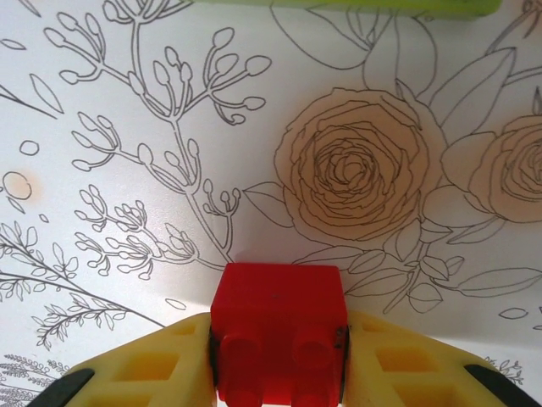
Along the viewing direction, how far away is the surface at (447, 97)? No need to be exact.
Approximately 7cm.
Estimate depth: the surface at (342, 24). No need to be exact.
Approximately 7cm.
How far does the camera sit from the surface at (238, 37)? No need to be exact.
Approximately 7cm.
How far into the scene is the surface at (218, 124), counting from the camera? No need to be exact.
Approximately 8cm.
